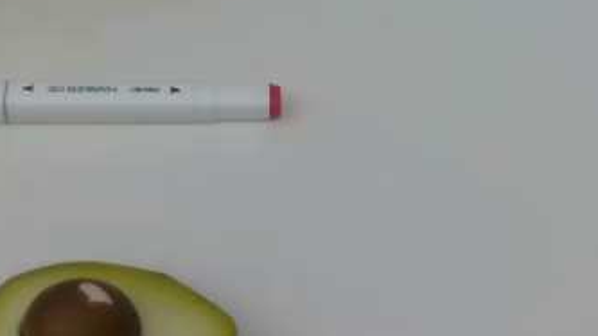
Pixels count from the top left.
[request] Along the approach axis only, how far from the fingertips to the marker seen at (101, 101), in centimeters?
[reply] Depth-wise, along the approach, the marker seen at (101, 101) lies in front of the fingers by 30.6cm.
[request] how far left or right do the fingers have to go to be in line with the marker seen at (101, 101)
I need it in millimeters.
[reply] Laterally, the marker seen at (101, 101) lies away from the gripper tips by 78mm left.
